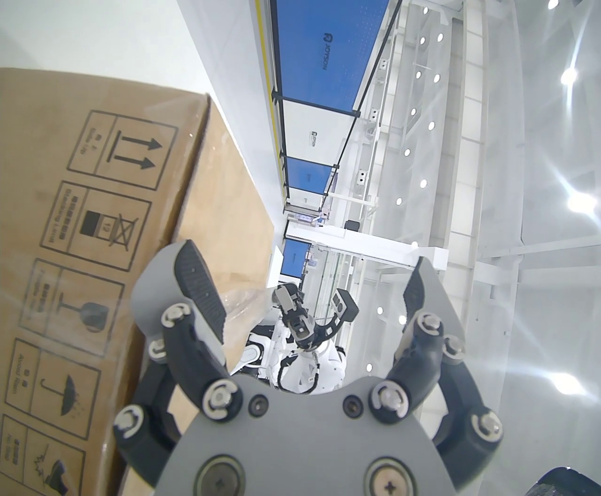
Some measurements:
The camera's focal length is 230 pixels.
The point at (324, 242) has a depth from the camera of 834.1 cm.
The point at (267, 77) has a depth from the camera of 242.4 cm.
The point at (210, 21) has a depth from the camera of 122.1 cm.
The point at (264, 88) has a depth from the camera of 245.6 cm.
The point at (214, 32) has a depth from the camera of 130.8 cm.
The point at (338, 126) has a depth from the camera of 314.8 cm.
